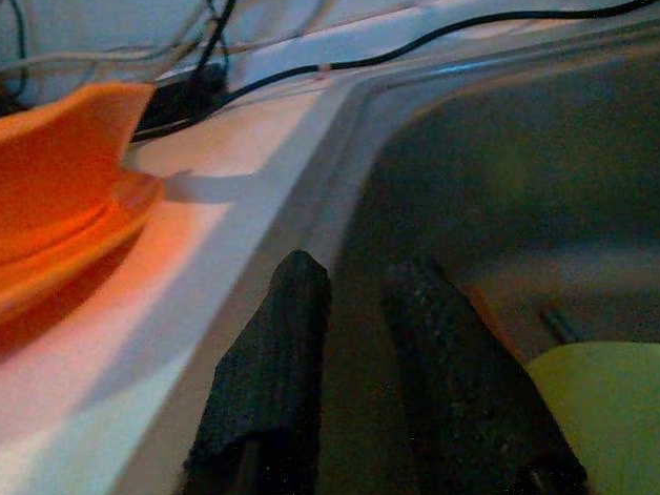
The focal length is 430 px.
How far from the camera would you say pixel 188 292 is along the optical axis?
0.163 m

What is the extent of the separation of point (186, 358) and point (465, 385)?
9.7 cm

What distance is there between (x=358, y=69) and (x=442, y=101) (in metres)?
0.122

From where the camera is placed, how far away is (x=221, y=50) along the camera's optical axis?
0.380 m

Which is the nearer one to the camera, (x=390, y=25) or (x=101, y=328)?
(x=101, y=328)

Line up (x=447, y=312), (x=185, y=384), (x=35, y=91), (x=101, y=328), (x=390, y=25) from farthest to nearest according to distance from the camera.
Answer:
(x=35, y=91), (x=390, y=25), (x=101, y=328), (x=185, y=384), (x=447, y=312)

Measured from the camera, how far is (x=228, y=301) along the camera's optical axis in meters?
0.152

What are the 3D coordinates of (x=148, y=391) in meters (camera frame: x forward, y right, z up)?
(0.126, -0.054, -0.043)

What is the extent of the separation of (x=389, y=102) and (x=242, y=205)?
0.133 metres

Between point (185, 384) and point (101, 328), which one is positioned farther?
point (101, 328)

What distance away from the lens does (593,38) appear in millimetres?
273

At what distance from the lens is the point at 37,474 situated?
0.113 meters

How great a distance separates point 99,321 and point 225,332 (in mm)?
61

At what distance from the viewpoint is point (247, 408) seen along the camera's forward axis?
6.0 cm

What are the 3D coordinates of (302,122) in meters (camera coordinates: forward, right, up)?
(0.298, -0.020, 0.089)

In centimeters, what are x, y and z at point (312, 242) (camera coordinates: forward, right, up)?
(16.9, -0.7, 0.2)

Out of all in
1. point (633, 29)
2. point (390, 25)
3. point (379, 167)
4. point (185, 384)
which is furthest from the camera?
point (390, 25)

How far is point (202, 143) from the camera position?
317mm

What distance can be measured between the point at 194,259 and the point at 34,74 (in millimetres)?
423

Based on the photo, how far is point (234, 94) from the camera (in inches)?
14.55

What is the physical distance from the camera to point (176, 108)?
378 mm
